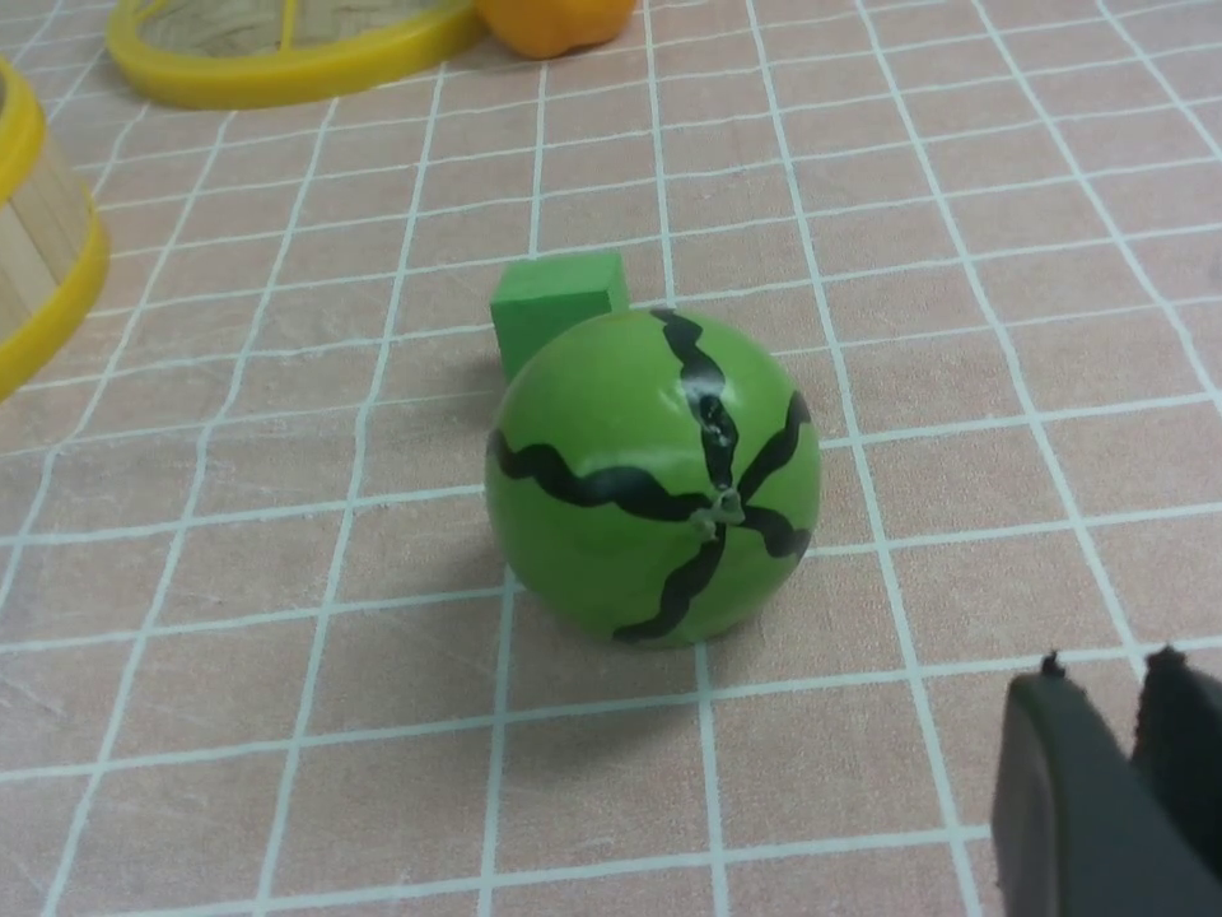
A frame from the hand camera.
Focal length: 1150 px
### Quick one: is the toy watermelon under 0.15 m wide?
Yes

